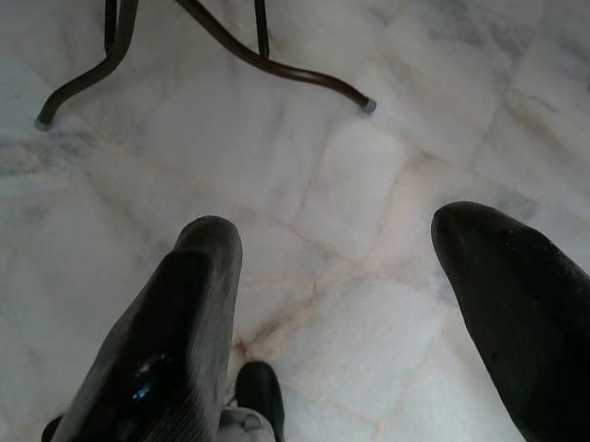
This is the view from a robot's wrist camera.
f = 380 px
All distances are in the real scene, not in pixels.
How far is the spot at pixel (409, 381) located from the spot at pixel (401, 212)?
29.1 centimetres
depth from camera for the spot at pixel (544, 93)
79.3 centimetres
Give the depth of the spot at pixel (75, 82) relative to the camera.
66.4 centimetres
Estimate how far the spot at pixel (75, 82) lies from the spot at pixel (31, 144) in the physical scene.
18.1 centimetres
